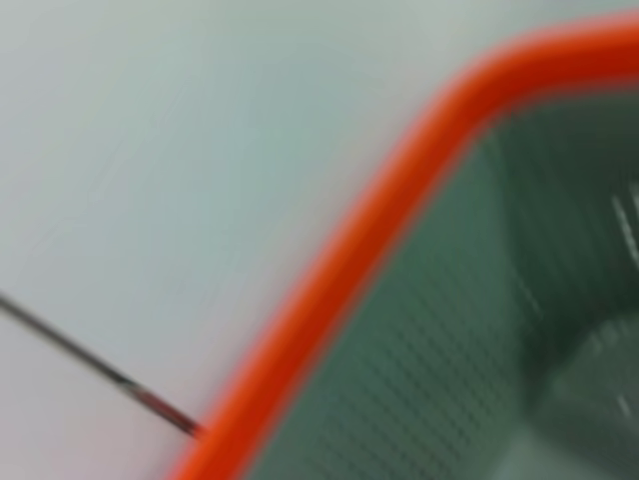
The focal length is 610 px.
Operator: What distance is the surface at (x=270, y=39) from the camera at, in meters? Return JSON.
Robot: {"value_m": 0.238}
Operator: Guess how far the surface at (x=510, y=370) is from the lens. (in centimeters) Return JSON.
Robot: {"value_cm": 35.0}
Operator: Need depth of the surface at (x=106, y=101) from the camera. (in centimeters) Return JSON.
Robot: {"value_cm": 20.7}
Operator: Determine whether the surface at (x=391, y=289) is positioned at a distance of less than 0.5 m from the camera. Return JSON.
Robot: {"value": true}
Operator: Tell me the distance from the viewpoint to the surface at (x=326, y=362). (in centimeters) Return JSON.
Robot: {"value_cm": 26.7}
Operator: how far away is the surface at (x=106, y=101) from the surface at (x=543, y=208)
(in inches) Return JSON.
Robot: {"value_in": 8.7}
